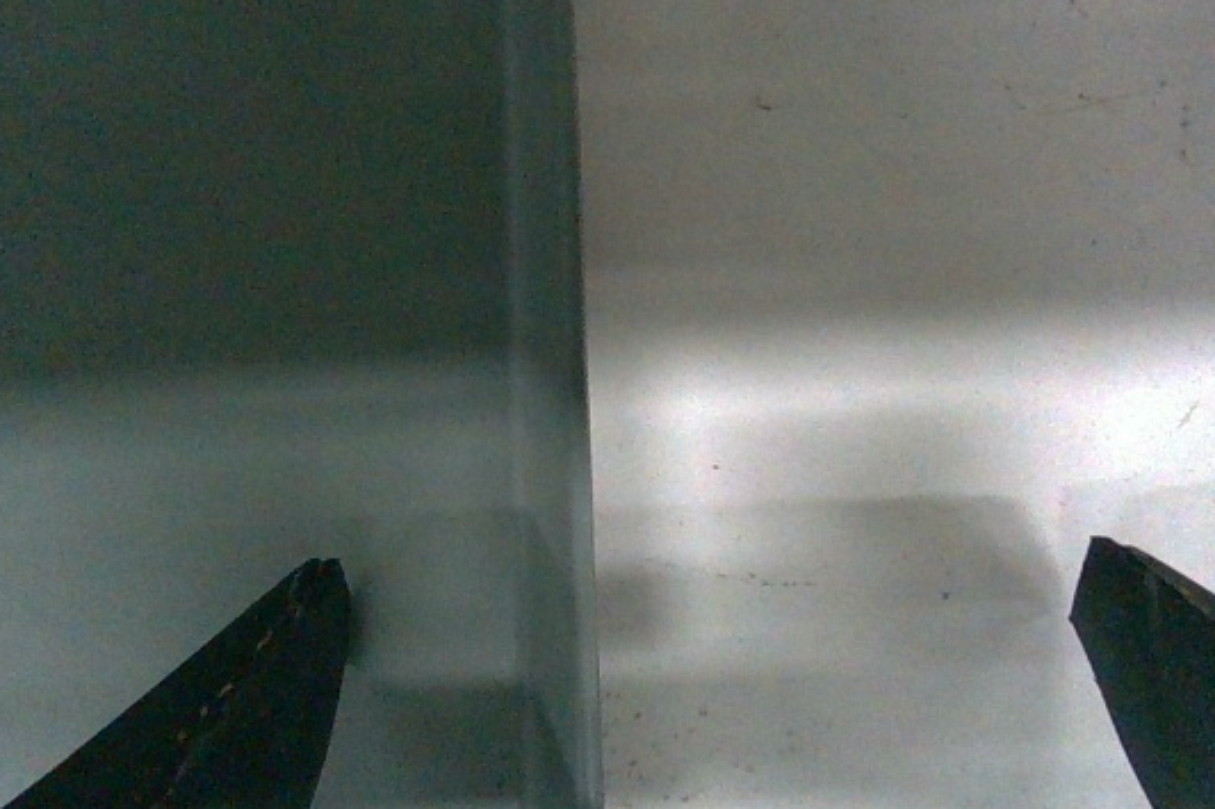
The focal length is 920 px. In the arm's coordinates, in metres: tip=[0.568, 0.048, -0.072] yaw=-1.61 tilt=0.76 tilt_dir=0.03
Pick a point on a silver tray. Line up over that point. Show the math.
Silver tray: at (197, 158)
Spot straight below the gripper: (707, 584)
Gap right in the picture ~ -0.064 m
Gap up in the picture ~ 0.052 m
Picture right, in the arm's axes = (cos(yaw), sin(yaw)) = (cos(-1.61), sin(-1.61)) = (-0.039, -0.999)
Picture up, in the arm's axes = (-sin(yaw), cos(yaw)) = (0.999, -0.039)
Move = gap right * picture right + gap up * picture up = -0.064 * (-0.039, -0.999) + 0.052 * (0.999, -0.039) = (0.054, 0.062) m
New position = tip + move = (0.568, 0.048) + (0.054, 0.062) = (0.622, 0.110) m
Length of the move = sqrt(0.054**2 + 0.062**2) = 0.082 m
Lined up before moving (within 0.02 m)? 0.082 >= 0.02, so no
